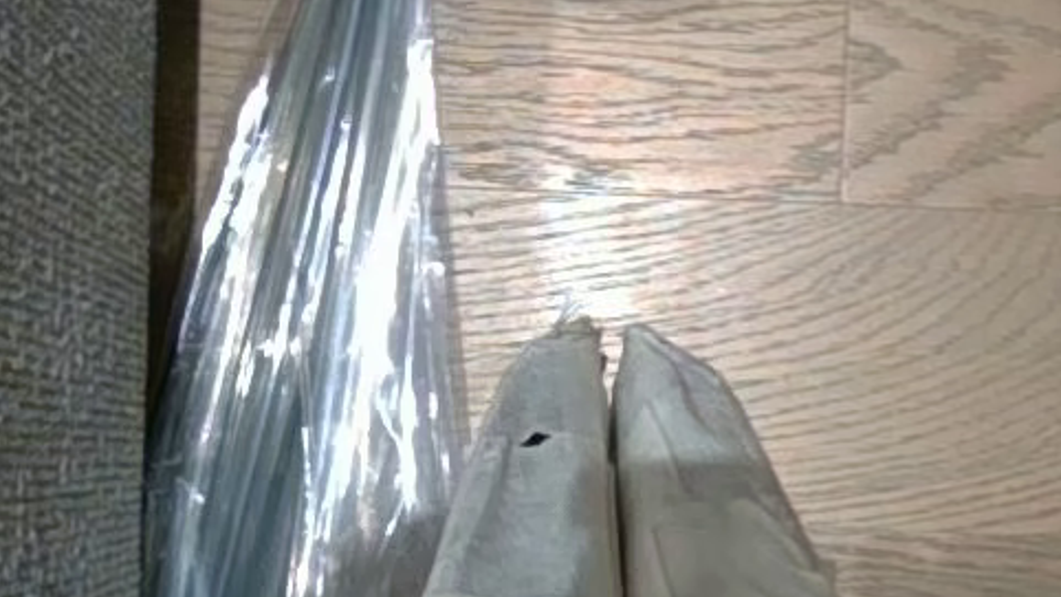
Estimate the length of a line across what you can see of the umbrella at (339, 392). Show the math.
Actual size ≈ 10.9 cm
Opposite edges: (173, 366), (454, 411)
Size in pixels = sqrt((454 - 173)^2 + (411 - 366)^2) = 285 px
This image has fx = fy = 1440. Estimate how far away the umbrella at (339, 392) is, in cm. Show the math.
Depth = focal length * actual size / size in pixels = 1440 * 10.9 / 285 = 55.1 cm
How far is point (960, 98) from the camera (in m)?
0.58
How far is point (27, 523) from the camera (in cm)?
35.4
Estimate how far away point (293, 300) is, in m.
0.55
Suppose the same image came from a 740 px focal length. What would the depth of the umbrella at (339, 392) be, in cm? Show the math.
Depth = focal length * actual size / size in pixels = 740 * 10.9 / 285 = 28.3 cm
